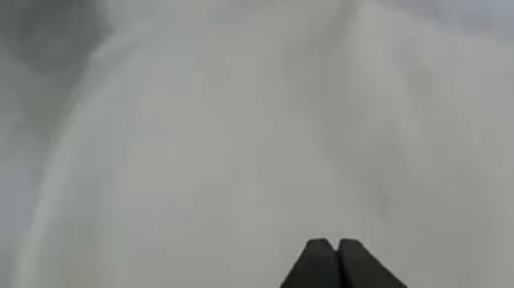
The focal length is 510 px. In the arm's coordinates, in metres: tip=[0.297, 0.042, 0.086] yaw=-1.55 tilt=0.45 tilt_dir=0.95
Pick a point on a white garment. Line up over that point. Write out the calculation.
White garment: pixel (289, 118)
Where the gripper would land: (393, 212)
Gap right in the picture ≈ -0.038 m
Gap up in the picture ≈ 0.033 m
Picture right, in the arm's axes = (cos(yaw), sin(yaw)) = (cos(-1.55), sin(-1.55)) = (0.021, -1.000)
Picture up, in the arm's axes = (-sin(yaw), cos(yaw)) = (1.000, 0.021)
Move = gap right * picture right + gap up * picture up = -0.038 * (0.021, -1.000) + 0.033 * (1.000, 0.021) = (0.032, 0.039) m
Target = tip + move = (0.297, 0.042) + (0.032, 0.039) = (0.329, 0.081) m
Distance to move = sqrt(0.032^2 + 0.039^2) = 0.050 m
Already lined up (within 0.02 m)? 0.050 >= 0.02, so no
